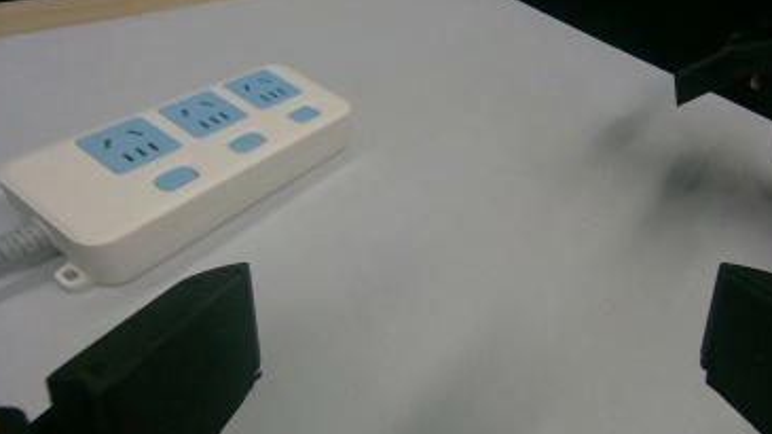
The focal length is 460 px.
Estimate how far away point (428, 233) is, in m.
0.268
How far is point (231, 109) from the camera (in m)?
0.257
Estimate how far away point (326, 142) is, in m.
0.278
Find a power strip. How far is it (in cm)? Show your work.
Location: (174, 164)
Edge pixels: (46, 228), (349, 116)
Apparent size = sqrt((349 - 46)^2 + (228 - 116)^2) = 323 px
Real size ≈ 16.0 cm
Depth = focal length * real size / apparent size = 460 * 16.0 / 323 = 22.8 cm
